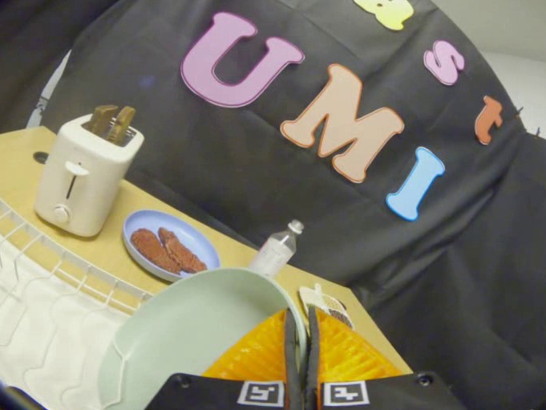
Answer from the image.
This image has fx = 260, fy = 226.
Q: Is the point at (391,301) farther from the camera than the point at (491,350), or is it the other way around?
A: point at (391,301)
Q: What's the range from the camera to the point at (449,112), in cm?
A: 84.6
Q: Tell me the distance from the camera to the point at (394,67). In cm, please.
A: 75.9
